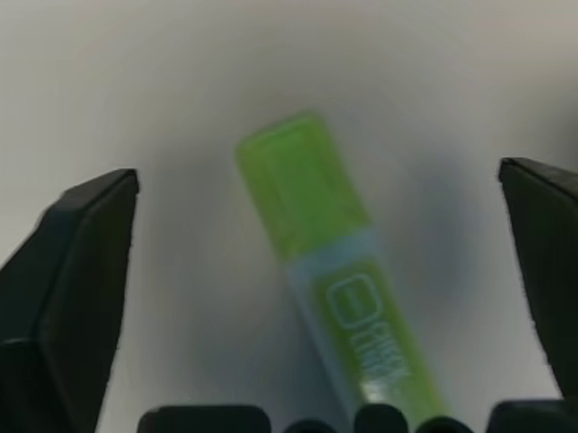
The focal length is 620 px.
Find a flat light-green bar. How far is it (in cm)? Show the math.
Position in the image: (337, 271)
Opposite edges: (295, 296), (381, 259)
Span in the image = √((381 - 295)² + (296 - 259)²) = 94 px
Physical span ≈ 2.3 cm
Distance = focal length × physical span / span in the image = 620 × 2.3 / 94 = 15.2 cm
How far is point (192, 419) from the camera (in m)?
0.066
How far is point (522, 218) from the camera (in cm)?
11.4
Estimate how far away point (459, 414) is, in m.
0.153
